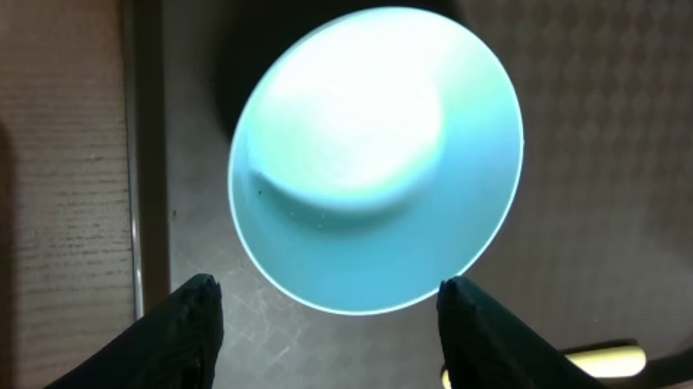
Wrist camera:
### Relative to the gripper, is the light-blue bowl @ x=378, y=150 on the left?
no

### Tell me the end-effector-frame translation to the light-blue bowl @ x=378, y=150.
right 24 mm, then down 32 mm, then forward 127 mm

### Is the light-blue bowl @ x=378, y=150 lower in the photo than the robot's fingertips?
no

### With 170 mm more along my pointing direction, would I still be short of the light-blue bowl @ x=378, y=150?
no

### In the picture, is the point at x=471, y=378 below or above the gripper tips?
below

